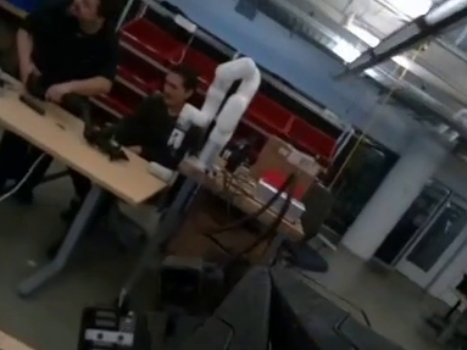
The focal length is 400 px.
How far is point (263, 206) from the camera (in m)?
2.199
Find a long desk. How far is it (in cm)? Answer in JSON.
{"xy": [105, 167], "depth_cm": 197.7}
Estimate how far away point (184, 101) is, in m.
2.268
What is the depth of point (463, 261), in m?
5.283
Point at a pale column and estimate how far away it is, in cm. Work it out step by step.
Pixel: (394, 196)
Endpoints: (354, 253), (434, 141)
Apparent size = √((434 − 354)² + (253 − 141)²) = 138 px
Actual size ≈ 177.3 cm
Distance from the camera = focal length × actual size ÷ apparent size = 400 × 177.3 ÷ 138 = 513.9 cm
